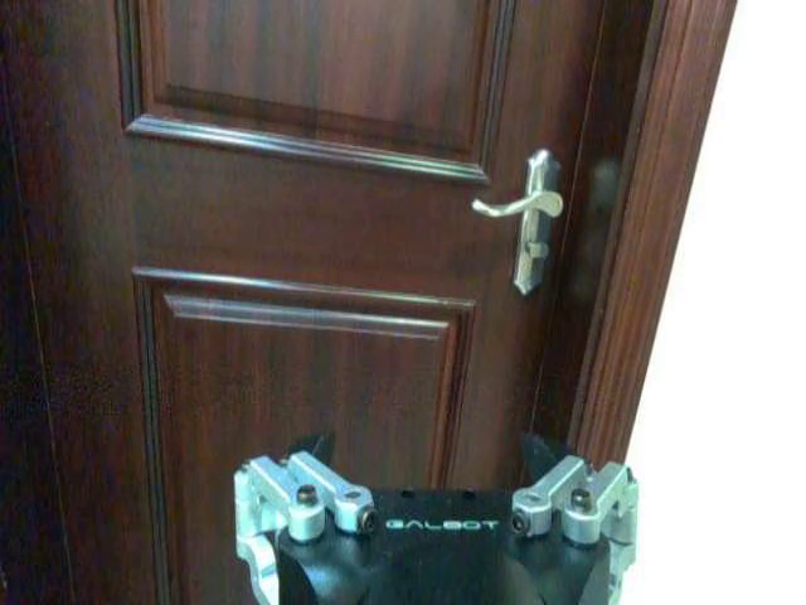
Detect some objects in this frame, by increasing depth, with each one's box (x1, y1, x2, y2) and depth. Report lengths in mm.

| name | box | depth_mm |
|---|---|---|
| brown wooden door frame | [534, 0, 735, 463] | 478 |
| silver door handle | [471, 150, 563, 295] | 510 |
| brown wooden door | [4, 0, 606, 604] | 514 |
| brown wooden door frame | [0, 52, 69, 605] | 526 |

